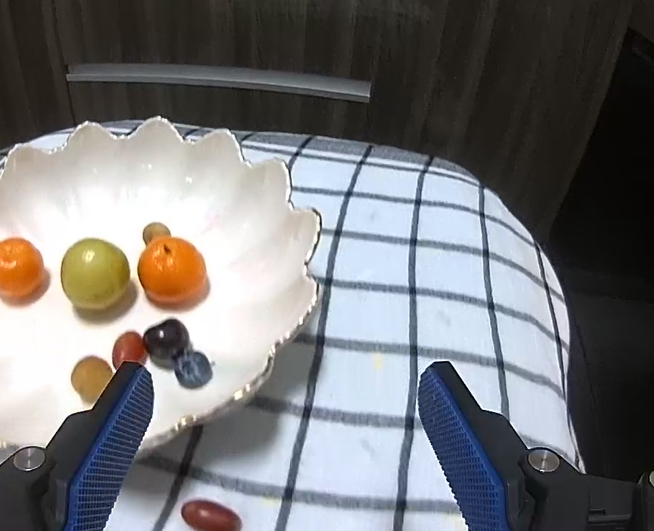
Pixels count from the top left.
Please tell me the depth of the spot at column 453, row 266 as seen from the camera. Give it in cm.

Approx. 35 centimetres.

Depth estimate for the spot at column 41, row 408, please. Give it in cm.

Approx. 22 centimetres.

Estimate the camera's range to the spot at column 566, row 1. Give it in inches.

Approx. 22 inches.

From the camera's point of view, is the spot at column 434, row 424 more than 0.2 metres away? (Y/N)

N.

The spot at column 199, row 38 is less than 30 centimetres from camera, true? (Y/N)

N.

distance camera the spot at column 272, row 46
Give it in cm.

Approx. 67 centimetres.

